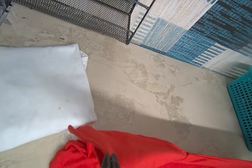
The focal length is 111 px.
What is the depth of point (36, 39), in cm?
33.4
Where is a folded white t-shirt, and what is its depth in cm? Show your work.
Pixel: (33, 95)
Edges: (31, 47), (40, 138)
Size in the image = sqrt((40 - 31)**2 + (138 - 47)**2) = 91 px
Actual size ~ 21.9 cm
Depth = focal length * actual size / size in the image = 111 * 21.9 / 91 = 26.7 cm
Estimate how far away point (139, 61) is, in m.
0.426
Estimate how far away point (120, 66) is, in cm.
39.3
